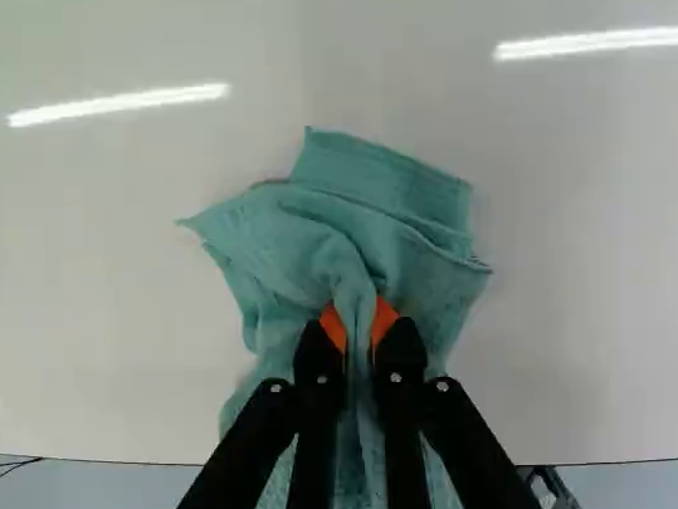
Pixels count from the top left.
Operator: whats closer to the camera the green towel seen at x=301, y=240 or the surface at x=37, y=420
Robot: The green towel seen at x=301, y=240.
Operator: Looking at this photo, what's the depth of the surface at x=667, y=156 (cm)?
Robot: Approximately 16.2 centimeters.
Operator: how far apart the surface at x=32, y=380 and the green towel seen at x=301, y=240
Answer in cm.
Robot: Approximately 29.2 centimeters.
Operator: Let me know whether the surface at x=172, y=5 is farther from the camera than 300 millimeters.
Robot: No.
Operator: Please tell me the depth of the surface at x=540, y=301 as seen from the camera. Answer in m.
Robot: Approximately 0.186 meters.
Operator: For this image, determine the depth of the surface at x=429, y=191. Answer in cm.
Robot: Approximately 18.4 centimeters.
